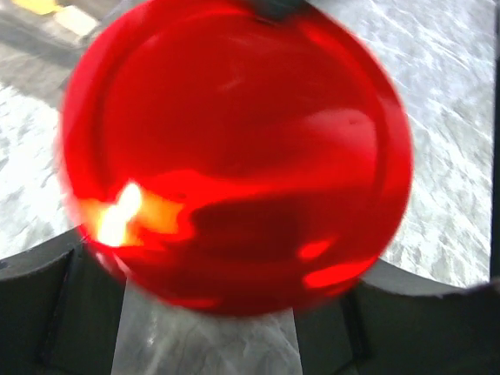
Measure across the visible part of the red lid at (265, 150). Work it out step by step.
Physical span: about 6.2 cm
Endpoints: (63, 150), (410, 150)
Span in pixels = 410 - 63 = 347 px
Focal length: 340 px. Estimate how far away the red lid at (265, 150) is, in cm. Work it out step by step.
Depth = focal length * physical span / span in pixels = 340 * 6.2 / 347 = 6.1 cm
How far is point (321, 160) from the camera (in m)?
0.06
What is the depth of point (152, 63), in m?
0.06
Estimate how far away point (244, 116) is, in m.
0.06
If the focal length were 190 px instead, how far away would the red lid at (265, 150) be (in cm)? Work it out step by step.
Depth = focal length * physical span / span in pixels = 190 * 6.2 / 347 = 3.4 cm
